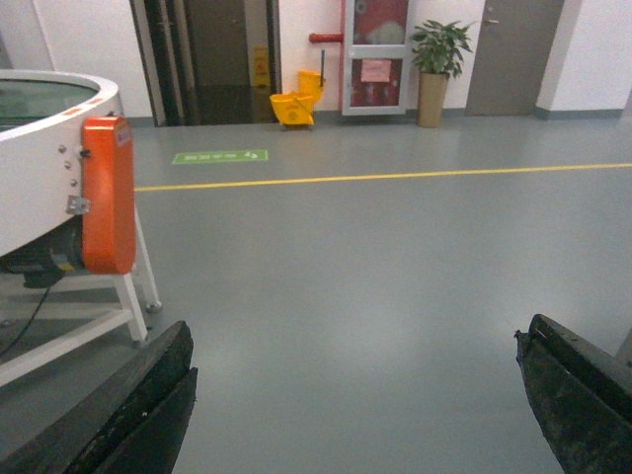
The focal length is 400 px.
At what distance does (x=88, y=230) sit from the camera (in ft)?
3.464

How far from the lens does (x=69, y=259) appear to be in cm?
107.6

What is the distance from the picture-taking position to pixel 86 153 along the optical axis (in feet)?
3.434

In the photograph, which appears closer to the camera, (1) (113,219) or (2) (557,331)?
(2) (557,331)

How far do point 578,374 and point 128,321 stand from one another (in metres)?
1.536

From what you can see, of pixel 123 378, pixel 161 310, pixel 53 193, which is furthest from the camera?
pixel 161 310

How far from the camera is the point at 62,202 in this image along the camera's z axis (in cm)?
100.2

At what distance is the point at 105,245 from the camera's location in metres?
1.058

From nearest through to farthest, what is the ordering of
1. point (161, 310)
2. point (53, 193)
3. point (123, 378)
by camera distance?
point (123, 378)
point (53, 193)
point (161, 310)

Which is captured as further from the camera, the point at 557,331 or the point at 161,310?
the point at 161,310

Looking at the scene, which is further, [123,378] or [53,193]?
[53,193]

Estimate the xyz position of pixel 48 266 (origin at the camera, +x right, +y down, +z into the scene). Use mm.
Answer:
(-761, 53, 1091)

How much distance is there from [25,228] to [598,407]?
3.699 ft

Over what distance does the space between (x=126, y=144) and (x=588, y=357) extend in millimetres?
1264

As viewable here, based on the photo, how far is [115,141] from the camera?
1.064 metres

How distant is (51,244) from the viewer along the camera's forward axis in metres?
1.058

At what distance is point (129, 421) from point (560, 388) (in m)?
0.089

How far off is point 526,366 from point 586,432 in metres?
0.020

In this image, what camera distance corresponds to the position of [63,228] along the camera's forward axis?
3.467 ft

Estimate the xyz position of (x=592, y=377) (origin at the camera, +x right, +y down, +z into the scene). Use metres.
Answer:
(0.054, 0.026, 0.080)

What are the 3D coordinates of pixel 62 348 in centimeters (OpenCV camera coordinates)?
(-82.4, 31.8, 124.3)

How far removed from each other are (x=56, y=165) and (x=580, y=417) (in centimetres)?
116.4

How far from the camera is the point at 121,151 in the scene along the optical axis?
110.5 centimetres
